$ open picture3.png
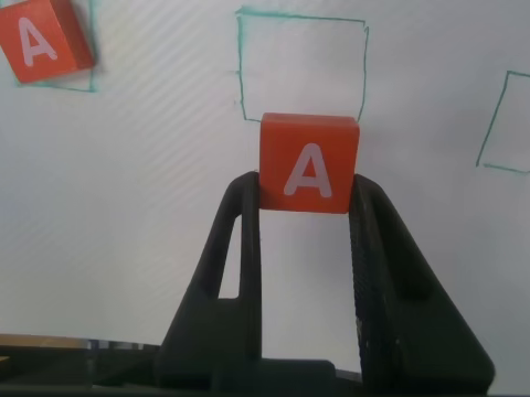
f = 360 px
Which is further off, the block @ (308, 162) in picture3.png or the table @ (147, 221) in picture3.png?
The table
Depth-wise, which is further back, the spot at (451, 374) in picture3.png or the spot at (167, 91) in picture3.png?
The spot at (167, 91) in picture3.png
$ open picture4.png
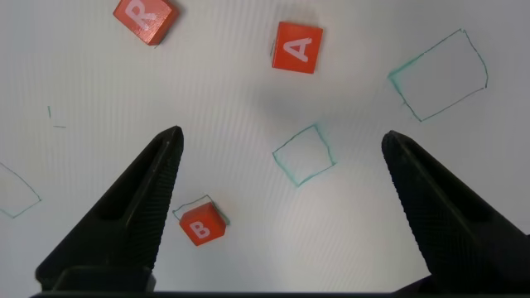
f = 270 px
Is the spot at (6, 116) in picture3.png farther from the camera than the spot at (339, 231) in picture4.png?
No
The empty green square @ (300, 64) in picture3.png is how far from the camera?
16.4 cm
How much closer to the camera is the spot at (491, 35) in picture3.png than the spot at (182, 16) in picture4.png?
3.4 cm
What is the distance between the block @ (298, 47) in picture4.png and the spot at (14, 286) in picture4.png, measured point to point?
38.5 cm
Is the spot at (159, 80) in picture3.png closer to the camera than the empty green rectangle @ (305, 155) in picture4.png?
Yes
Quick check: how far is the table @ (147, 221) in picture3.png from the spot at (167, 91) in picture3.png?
7.4 cm
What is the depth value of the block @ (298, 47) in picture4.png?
17.7 cm
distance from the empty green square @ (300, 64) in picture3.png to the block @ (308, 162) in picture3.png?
7.1 cm
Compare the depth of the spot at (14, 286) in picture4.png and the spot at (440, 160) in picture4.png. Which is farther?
The spot at (14, 286) in picture4.png
